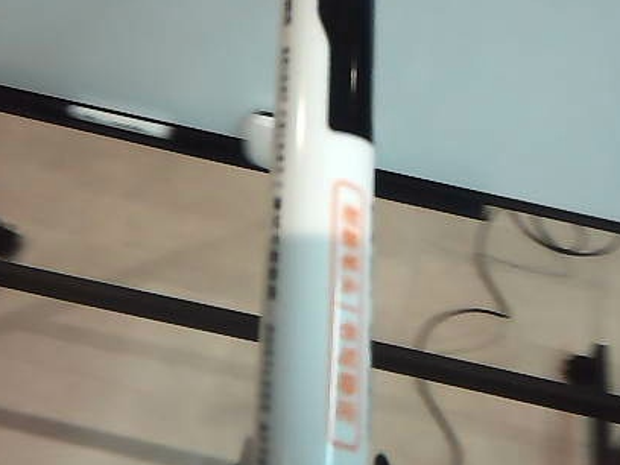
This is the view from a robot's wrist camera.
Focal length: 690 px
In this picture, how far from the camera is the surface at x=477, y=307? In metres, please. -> 1.46
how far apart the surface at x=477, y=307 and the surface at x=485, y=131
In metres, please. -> 0.86
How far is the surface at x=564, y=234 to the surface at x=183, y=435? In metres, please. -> 0.96
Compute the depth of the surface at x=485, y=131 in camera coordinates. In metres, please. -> 0.66
